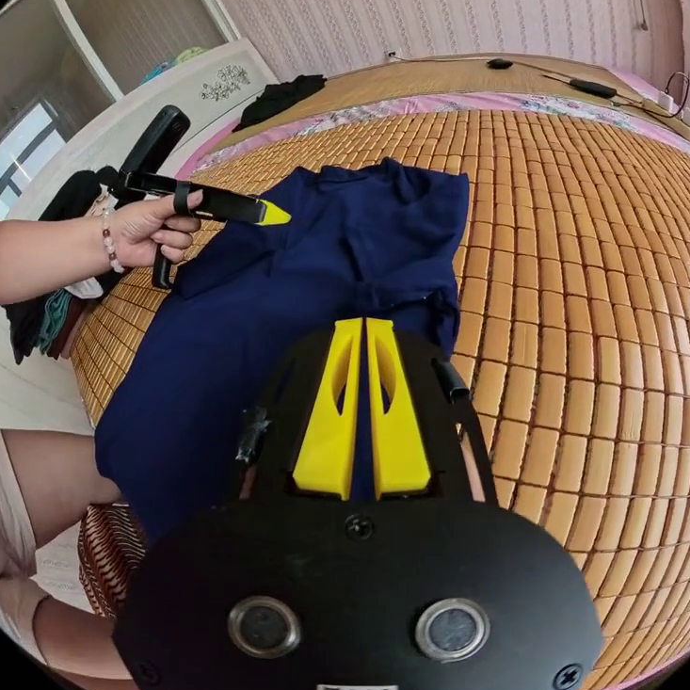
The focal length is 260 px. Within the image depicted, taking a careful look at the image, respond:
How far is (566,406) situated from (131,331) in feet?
2.06

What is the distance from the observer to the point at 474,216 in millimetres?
249

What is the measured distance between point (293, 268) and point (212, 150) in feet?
4.11

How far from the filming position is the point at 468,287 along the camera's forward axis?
0.706 ft

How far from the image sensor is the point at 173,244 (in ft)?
0.75

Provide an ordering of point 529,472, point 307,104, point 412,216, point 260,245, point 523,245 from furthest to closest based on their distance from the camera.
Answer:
point 307,104
point 260,245
point 412,216
point 523,245
point 529,472

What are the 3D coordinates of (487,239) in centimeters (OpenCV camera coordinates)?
(14.4, -10.5, 23.0)

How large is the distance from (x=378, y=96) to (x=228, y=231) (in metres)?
0.69

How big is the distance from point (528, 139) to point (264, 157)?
631 mm

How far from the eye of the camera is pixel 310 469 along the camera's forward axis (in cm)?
6.4

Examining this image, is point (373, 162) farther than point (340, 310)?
Yes

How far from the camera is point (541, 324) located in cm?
17.6

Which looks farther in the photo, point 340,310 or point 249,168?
point 249,168

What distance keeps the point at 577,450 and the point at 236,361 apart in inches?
12.25

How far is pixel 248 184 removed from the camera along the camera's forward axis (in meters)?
0.52

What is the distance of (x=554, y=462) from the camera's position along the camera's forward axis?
13.4 centimetres

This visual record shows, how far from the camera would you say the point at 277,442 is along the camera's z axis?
0.229 ft

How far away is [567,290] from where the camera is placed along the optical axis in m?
0.18

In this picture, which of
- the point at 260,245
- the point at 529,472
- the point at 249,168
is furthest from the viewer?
the point at 249,168

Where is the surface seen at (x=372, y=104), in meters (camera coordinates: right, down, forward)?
(0.068, -0.680, 0.556)

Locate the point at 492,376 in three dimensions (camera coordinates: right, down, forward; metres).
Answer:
(0.108, 0.025, 0.176)

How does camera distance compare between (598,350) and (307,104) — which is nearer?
(598,350)

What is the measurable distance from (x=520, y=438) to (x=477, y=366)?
62 millimetres
